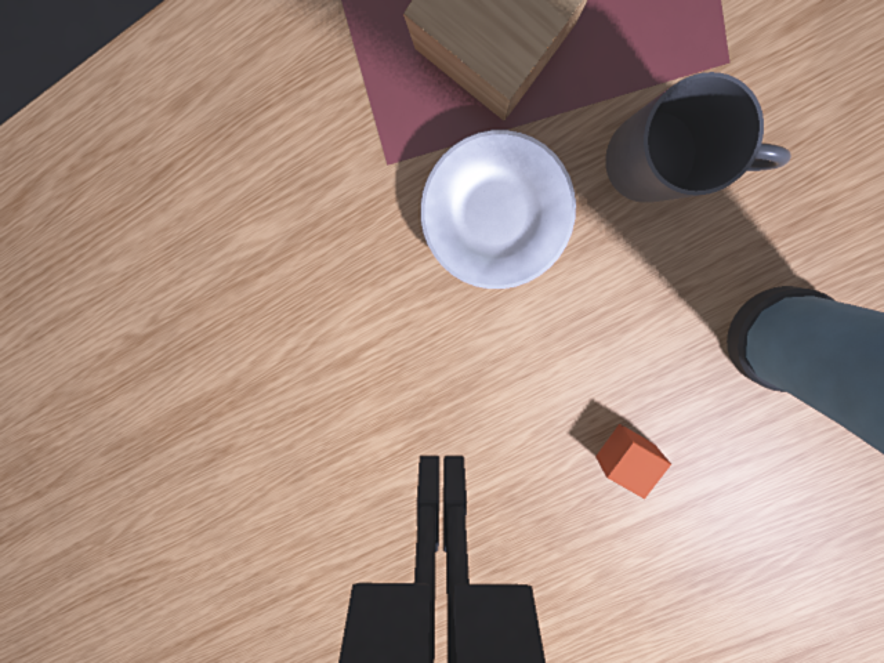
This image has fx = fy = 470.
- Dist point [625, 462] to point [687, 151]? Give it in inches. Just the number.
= 10.4
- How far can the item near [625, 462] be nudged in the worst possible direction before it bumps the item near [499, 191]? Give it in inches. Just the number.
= 6.4
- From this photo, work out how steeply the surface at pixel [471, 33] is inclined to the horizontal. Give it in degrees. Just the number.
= 0
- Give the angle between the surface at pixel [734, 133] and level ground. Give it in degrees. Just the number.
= 90
